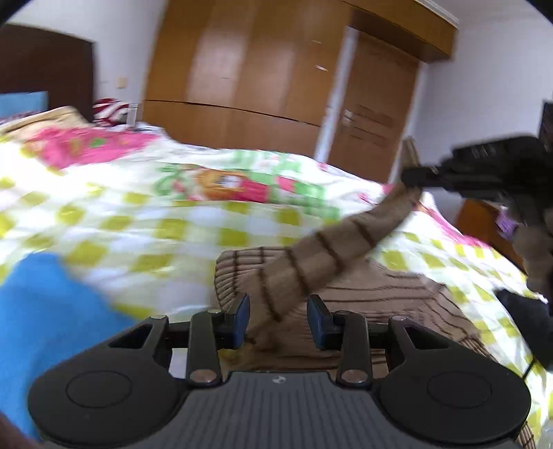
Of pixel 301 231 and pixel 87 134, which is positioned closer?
pixel 301 231

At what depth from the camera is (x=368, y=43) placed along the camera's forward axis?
2.138 meters

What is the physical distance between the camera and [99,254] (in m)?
0.304

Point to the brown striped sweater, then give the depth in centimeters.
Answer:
(380,297), 37.1 centimeters

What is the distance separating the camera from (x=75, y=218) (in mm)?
362

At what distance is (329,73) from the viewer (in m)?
1.892

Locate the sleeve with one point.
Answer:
(332, 249)

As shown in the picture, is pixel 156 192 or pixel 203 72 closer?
pixel 156 192

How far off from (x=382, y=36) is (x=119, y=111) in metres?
2.718

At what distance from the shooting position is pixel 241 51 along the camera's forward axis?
5.616 ft

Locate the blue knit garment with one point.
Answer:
(45,321)

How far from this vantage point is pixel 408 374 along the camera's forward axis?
2.20 inches

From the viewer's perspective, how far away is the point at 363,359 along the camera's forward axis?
0.220 ft

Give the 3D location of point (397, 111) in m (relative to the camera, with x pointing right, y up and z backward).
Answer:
(1.421, 1.535, -2.575)

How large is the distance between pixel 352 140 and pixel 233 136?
1414mm

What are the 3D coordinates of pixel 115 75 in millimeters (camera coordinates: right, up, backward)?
(-1127, 1130, -1237)

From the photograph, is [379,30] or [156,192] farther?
[379,30]

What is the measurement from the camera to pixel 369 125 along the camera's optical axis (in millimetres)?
2642

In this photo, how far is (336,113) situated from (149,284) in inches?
110.18

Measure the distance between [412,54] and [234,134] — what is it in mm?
2402
